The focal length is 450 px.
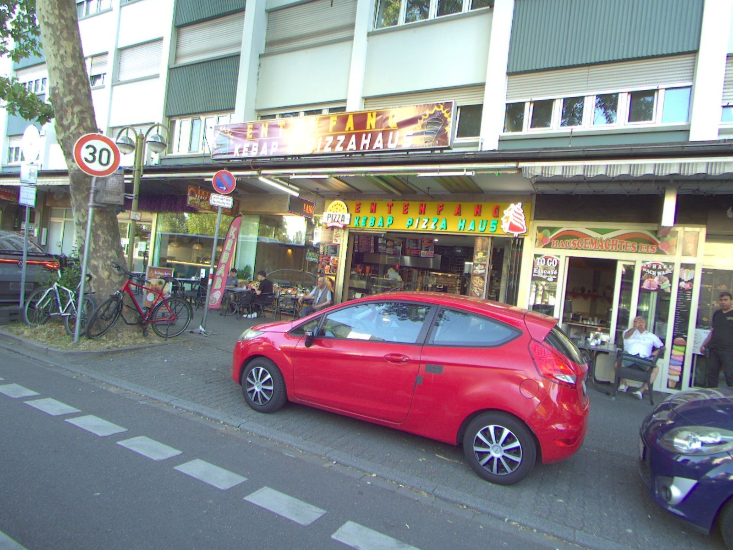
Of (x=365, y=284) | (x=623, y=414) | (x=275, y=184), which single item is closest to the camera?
(x=623, y=414)

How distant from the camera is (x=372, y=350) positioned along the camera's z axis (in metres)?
4.27

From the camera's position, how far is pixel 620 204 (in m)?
8.52

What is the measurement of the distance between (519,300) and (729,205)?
3706 mm

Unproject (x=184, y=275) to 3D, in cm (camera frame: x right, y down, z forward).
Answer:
(-604, 2, 1486)

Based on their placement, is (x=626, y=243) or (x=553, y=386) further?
(x=626, y=243)

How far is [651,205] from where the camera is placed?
8.30m

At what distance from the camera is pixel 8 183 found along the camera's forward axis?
15.4 meters

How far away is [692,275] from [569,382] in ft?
19.3

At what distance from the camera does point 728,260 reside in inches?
327

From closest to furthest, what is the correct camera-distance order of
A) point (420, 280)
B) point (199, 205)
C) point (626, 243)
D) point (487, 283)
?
1. point (626, 243)
2. point (487, 283)
3. point (199, 205)
4. point (420, 280)

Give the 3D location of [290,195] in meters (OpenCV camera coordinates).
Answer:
(-1.73, -1.74, 10.26)

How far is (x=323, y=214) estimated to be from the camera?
1151cm

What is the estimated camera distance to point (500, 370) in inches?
150

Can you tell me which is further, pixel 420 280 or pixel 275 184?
pixel 420 280

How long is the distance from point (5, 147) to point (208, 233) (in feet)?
30.2

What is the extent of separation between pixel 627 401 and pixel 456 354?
4.71 m

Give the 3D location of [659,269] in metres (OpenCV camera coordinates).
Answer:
(5.19, -0.09, 8.15)

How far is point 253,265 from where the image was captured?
43.4ft

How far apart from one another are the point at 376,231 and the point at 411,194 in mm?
1194

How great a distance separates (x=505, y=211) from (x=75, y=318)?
7.96 m

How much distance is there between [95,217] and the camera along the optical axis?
6.74 metres

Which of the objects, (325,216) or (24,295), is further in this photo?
(325,216)
